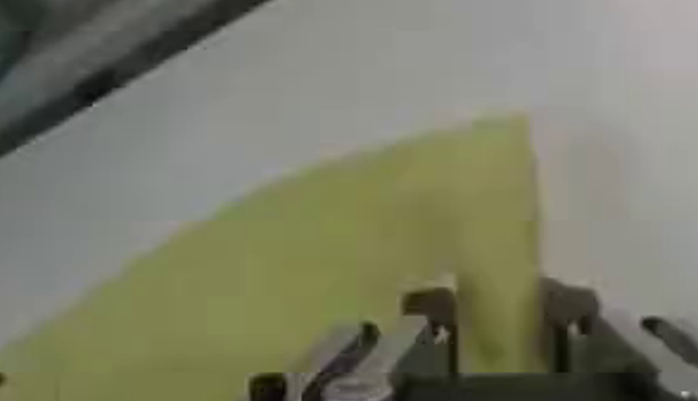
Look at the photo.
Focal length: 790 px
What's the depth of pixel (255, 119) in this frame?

about 48.2 centimeters

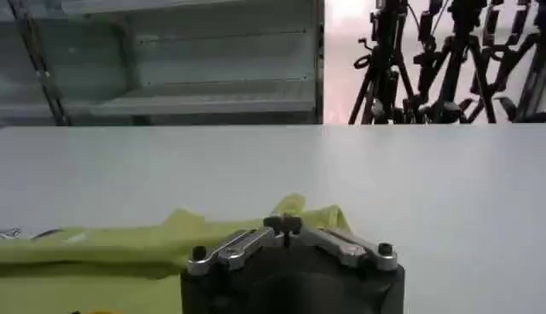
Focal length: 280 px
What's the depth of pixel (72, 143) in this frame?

about 55.9 centimeters

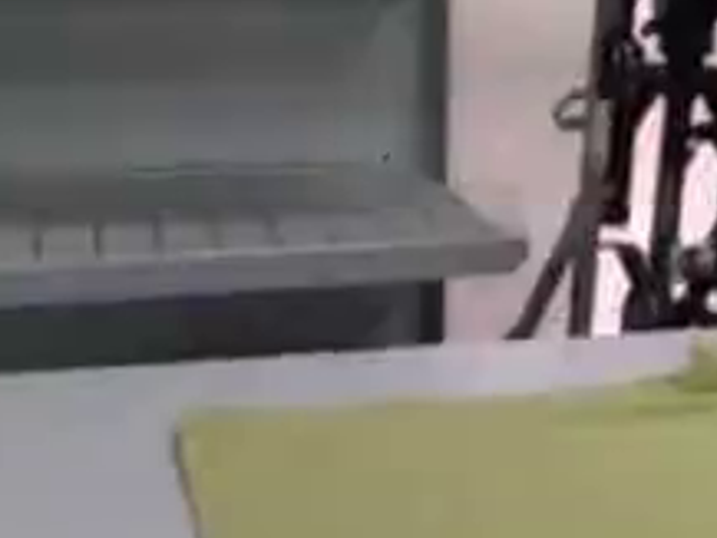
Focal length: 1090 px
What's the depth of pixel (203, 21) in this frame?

about 133.6 centimeters

